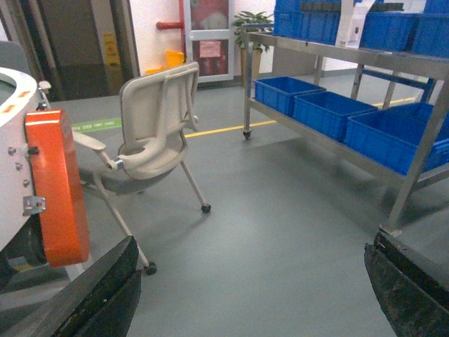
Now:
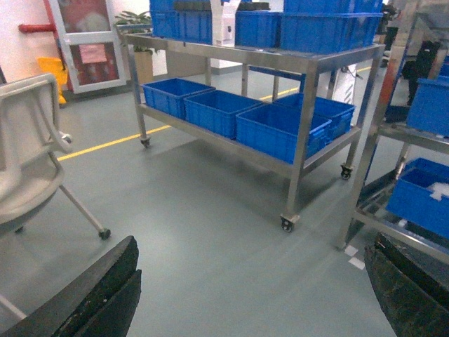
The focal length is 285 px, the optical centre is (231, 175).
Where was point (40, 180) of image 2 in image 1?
[172, 151]
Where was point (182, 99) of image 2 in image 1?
[292, 96]
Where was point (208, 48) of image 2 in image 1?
[331, 49]
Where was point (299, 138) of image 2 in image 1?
[419, 149]
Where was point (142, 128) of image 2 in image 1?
[247, 120]
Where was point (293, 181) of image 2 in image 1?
[402, 193]
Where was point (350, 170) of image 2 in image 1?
out of view
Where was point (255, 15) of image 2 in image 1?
[388, 16]
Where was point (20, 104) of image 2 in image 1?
[174, 85]
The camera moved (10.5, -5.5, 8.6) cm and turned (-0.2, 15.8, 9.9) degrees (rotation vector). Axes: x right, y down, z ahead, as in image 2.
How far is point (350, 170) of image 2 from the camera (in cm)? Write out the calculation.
Match in image 1: out of view, so can't triangulate
Depth by eye ~ 199.6 cm
